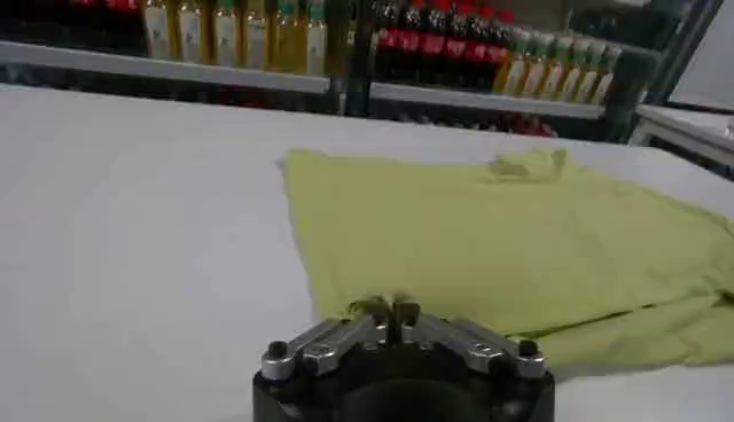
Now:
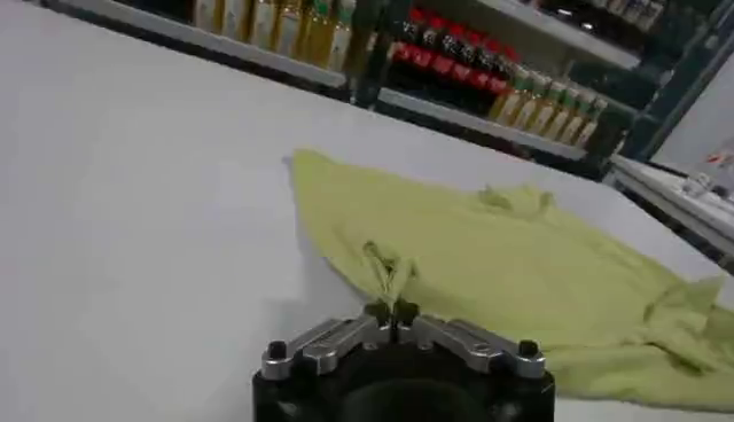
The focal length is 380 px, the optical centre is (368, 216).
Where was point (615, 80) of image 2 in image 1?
[625, 22]
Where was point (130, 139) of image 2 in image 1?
[40, 254]
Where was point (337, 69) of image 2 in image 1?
[319, 73]
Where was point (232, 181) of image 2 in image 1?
[197, 286]
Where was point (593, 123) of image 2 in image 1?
[609, 74]
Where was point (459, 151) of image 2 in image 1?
[482, 148]
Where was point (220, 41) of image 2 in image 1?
[184, 69]
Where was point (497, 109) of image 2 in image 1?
[501, 81]
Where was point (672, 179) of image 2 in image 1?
[712, 119]
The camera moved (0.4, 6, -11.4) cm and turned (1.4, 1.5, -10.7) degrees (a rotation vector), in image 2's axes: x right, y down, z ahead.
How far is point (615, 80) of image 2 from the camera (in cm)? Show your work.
Match in image 1: (625, 22)
Lens distortion: small
With the camera's turn undone = (625, 22) rotated by (-1.4, -1.5, 10.7) degrees = (638, 85)
Shift in x = 638 - 615 = 23 px
Pixels from centre = 638 - 368 = 270 px
Depth = (focal length * move right - pixels from centre * move ahead) / shift = (380 * 0.4 - 270 * (-11.4)) / 23 = (152 - (-3078)) / 23 = 3230 / 23 = 140.4 cm
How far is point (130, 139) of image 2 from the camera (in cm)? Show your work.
Match in image 1: (40, 254)
Lens distortion: small
With the camera's turn undone = (40, 254) rotated by (-1.4, -1.5, 10.7) degrees = (20, 200)
Shift in x = 20 - 130 = -110 px
Pixels from centre = 20 - 368 = -348 px
Depth = (focal length * move right - pixels from centre * move ahead) / shift = (380 * 0.4 - (-348) * (-11.4)) / (-110) = (152 - 3967.2) / (-110) = -3815.2 / (-110) = 34.7 cm
